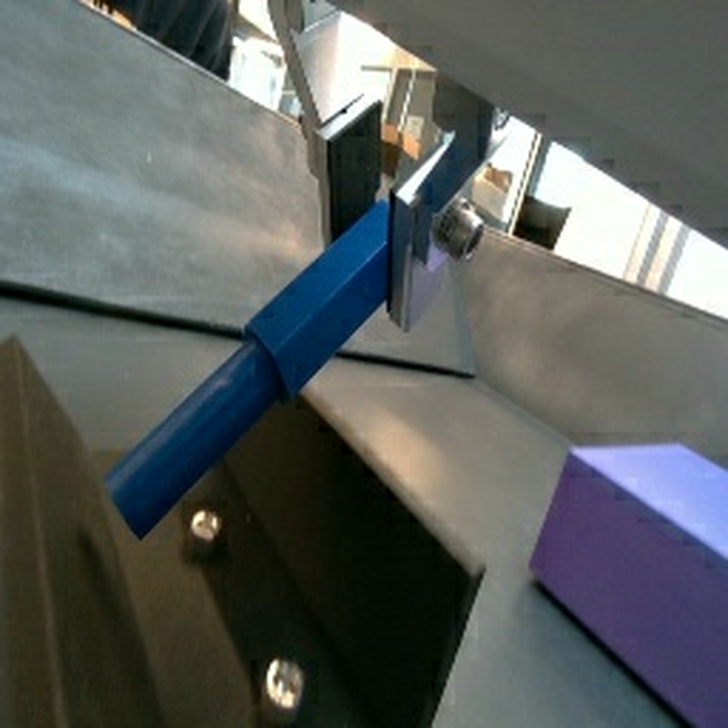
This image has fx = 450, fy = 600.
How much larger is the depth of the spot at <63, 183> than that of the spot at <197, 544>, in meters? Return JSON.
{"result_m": 0.153}
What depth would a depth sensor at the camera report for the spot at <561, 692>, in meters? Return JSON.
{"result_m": 0.160}
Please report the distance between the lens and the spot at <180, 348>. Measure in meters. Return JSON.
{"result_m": 0.290}
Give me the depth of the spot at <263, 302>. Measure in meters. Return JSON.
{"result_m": 0.371}
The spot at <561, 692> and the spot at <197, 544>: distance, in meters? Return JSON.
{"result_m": 0.135}
